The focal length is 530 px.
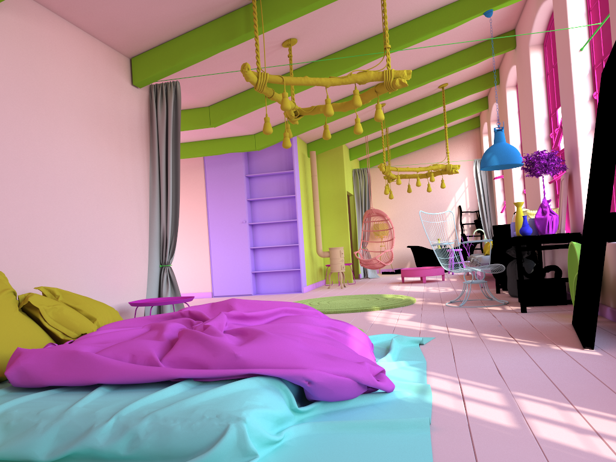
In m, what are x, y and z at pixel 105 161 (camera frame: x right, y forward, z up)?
(-1.90, 5.01, 0.71)

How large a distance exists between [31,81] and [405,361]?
350 cm

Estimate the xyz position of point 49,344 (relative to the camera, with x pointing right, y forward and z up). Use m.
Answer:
(-1.38, 2.84, -0.57)

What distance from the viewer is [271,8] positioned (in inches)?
205

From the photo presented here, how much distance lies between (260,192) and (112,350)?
8.03 meters

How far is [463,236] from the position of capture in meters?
14.5

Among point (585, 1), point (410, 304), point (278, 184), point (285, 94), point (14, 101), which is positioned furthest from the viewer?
point (278, 184)

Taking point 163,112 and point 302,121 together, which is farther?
point 302,121

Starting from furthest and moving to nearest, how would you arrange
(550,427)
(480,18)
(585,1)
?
(480,18) → (585,1) → (550,427)

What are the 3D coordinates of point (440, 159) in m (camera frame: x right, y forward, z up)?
(3.68, 14.86, 2.16)

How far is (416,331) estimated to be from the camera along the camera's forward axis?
16.4 ft

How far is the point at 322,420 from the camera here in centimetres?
257

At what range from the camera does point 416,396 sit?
9.38 ft

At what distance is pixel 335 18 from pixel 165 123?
91.2 inches

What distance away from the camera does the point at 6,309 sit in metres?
3.03

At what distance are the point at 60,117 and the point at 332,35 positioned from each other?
11.6 ft

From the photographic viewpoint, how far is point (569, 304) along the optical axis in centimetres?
557

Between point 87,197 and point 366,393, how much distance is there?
124 inches

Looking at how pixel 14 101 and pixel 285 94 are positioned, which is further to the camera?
pixel 285 94

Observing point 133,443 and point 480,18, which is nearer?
point 133,443

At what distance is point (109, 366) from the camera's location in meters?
2.53

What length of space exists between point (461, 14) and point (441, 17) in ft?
0.80

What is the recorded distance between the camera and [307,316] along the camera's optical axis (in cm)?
356
